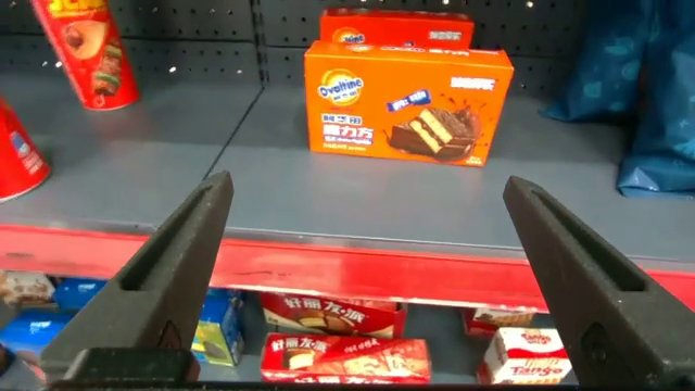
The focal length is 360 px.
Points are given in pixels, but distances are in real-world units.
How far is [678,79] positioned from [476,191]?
0.194 m

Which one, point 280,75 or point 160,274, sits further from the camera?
point 280,75

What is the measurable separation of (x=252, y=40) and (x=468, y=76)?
30.3cm

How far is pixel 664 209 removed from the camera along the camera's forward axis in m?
0.302

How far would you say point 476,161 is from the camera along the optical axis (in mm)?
343

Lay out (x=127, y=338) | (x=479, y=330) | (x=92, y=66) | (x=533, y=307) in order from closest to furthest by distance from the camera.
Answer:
(x=127, y=338)
(x=533, y=307)
(x=92, y=66)
(x=479, y=330)

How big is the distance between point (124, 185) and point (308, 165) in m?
0.171

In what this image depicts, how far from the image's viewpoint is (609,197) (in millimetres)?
316

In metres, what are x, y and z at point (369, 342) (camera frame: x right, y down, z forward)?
(0.035, 0.211, 0.504)

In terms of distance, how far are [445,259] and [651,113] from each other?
243mm

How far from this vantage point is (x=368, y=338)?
508mm

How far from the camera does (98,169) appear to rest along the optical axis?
34.0cm

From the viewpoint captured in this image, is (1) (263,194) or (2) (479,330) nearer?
(1) (263,194)

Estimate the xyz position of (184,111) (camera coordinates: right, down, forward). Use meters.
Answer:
(-0.193, -0.100, 0.422)

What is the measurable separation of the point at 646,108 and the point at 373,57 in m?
0.262

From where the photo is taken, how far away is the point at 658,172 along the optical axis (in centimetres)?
31.0

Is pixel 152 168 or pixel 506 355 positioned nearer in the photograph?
pixel 152 168

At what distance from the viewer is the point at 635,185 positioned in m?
0.314

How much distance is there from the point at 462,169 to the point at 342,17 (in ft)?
0.720

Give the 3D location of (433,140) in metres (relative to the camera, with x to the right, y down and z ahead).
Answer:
(0.084, -0.052, 0.338)

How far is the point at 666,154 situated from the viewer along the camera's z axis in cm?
30.7

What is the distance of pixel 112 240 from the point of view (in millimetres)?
286

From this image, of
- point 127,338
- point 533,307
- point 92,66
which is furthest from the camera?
point 92,66
